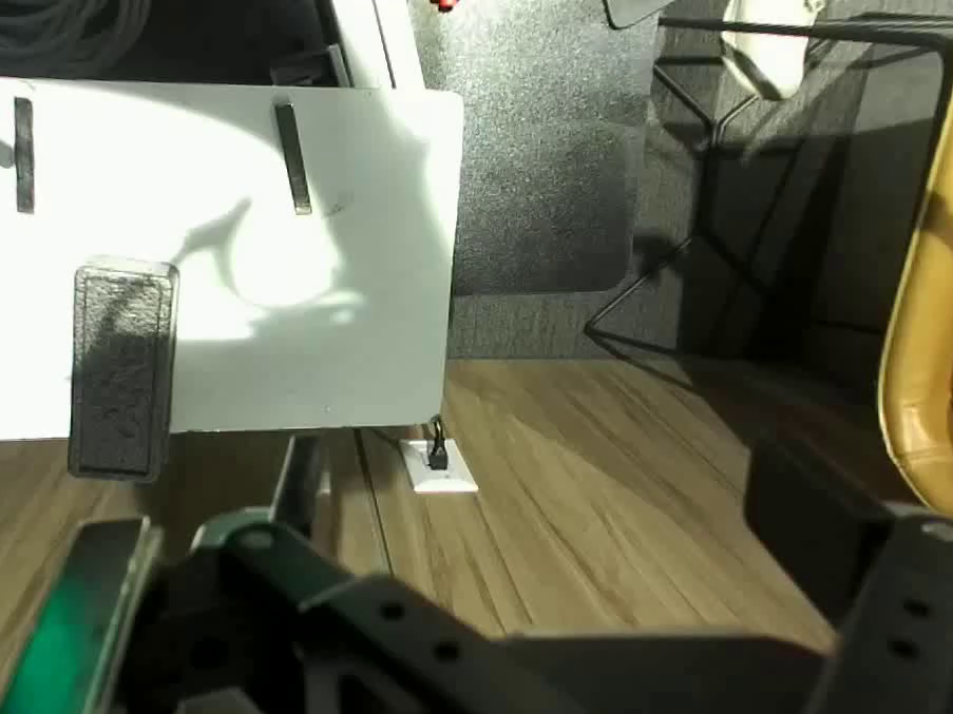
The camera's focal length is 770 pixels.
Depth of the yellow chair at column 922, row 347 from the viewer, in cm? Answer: 71.5cm
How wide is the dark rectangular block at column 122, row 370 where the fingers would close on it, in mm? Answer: 56mm
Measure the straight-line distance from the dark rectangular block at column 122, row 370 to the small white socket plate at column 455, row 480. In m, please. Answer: 0.605m
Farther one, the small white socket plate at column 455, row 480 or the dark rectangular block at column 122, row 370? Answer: the small white socket plate
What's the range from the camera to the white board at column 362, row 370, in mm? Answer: 462mm
